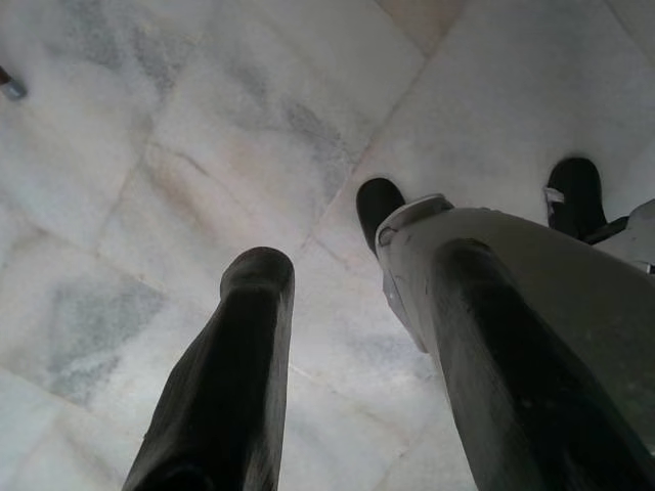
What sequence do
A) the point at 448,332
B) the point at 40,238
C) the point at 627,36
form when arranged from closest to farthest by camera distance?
the point at 448,332, the point at 627,36, the point at 40,238

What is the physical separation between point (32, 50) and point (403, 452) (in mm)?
782

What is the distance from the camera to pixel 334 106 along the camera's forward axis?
1.832 ft

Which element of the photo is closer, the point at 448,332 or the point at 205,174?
the point at 448,332

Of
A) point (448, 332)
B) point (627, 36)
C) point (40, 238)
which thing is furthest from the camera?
point (40, 238)

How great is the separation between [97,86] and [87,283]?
0.283m

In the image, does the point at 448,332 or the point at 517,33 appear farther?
the point at 517,33

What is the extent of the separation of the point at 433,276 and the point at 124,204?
0.592m

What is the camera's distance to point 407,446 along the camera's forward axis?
63.8cm

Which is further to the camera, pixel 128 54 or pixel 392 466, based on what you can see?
pixel 392 466

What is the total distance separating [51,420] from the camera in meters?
0.659

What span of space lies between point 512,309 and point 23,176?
0.710m

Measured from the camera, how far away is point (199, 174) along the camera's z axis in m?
0.582

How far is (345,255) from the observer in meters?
0.593

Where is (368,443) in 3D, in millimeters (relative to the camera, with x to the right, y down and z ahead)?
(59, 305, 640)

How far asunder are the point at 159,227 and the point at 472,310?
0.590 metres

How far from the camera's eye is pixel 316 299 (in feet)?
1.988

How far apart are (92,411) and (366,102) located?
2.058 feet

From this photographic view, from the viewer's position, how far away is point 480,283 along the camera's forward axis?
80 millimetres

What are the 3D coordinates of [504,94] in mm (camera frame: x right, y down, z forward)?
(229, -199, 547)

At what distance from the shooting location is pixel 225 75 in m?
0.557

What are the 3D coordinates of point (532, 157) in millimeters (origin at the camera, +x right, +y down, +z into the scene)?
(273, -119, 560)

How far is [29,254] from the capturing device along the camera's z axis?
61.3 cm
